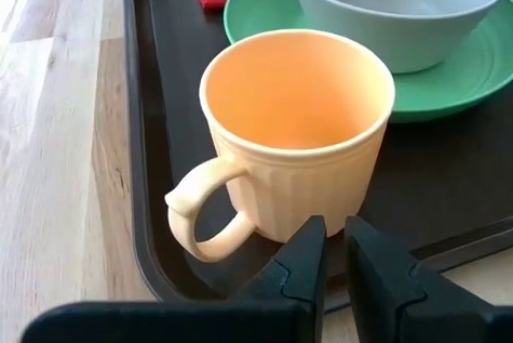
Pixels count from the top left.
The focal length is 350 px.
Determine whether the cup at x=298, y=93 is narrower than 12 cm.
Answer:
Yes.
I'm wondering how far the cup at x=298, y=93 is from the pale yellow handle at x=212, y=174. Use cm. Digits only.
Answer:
8.5
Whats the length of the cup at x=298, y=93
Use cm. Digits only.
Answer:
10.9
